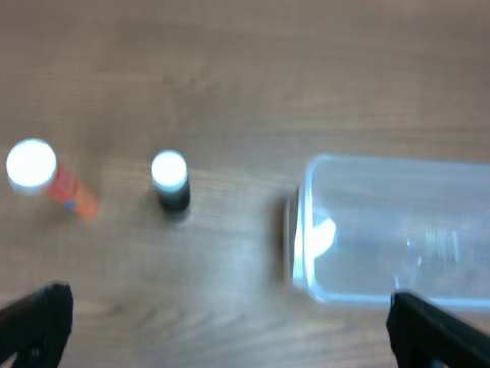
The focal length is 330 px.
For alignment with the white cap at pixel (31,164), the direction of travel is left.
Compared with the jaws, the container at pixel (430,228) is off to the right.
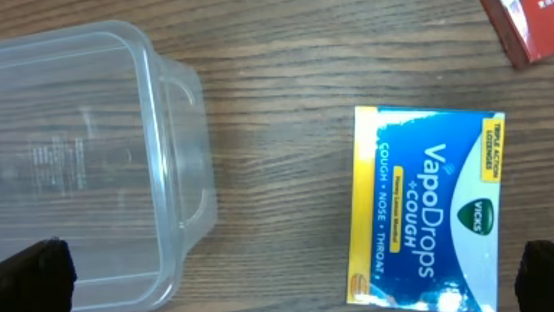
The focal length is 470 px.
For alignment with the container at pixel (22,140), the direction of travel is left.
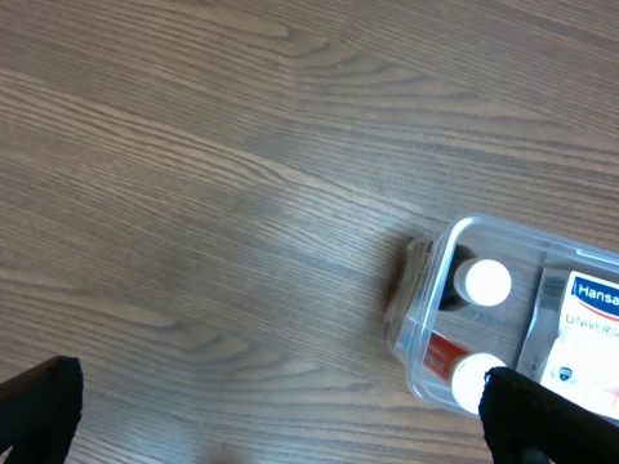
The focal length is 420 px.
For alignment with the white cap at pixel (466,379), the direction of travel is right.
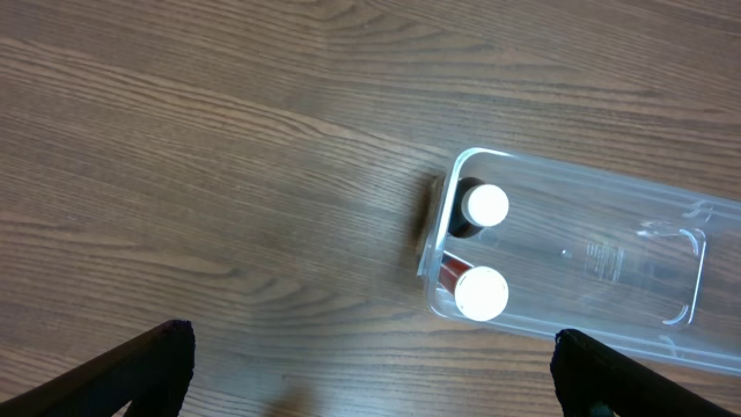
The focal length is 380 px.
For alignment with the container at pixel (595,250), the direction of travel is right.
